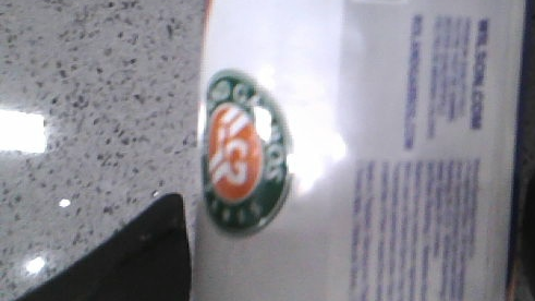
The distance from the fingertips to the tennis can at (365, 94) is 40 millimetres.
